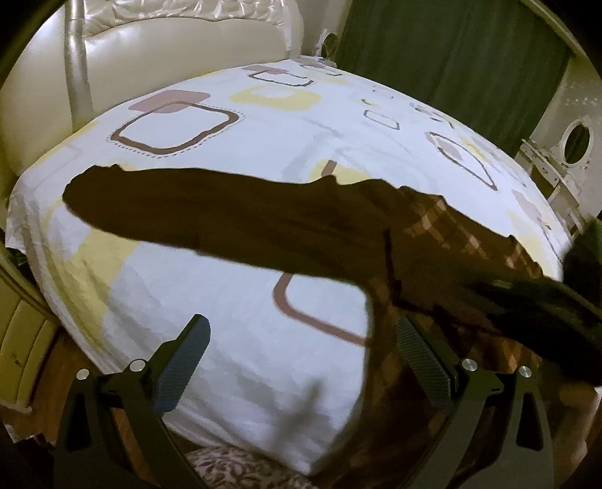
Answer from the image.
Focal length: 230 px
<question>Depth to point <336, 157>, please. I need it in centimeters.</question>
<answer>~32.6 cm</answer>
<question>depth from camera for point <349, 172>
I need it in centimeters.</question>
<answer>~30.5 cm</answer>
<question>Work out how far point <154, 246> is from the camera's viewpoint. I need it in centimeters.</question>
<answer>~17.4 cm</answer>
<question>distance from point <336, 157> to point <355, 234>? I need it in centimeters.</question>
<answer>~16.8 cm</answer>
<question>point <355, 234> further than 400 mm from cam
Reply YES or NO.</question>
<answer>NO</answer>
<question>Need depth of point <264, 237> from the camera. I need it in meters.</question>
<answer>~0.198 m</answer>
